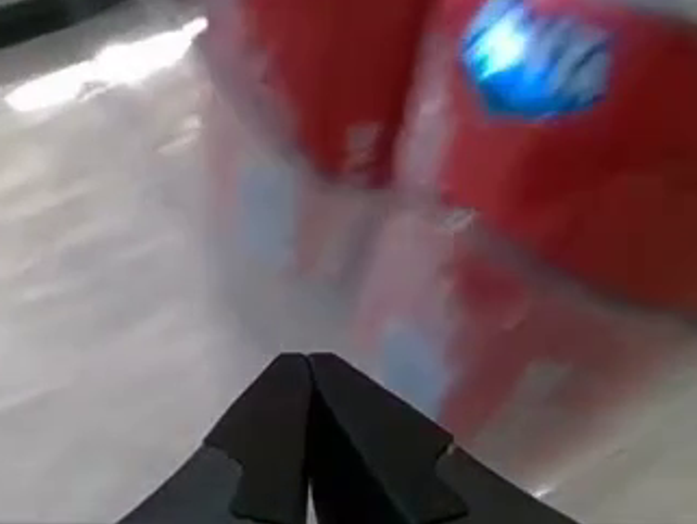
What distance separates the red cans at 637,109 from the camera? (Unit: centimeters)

Around 10.4 centimetres

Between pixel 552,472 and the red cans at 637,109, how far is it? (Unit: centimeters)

Around 10.6 centimetres

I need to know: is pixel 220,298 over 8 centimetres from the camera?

Yep

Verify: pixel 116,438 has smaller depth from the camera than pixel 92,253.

Yep

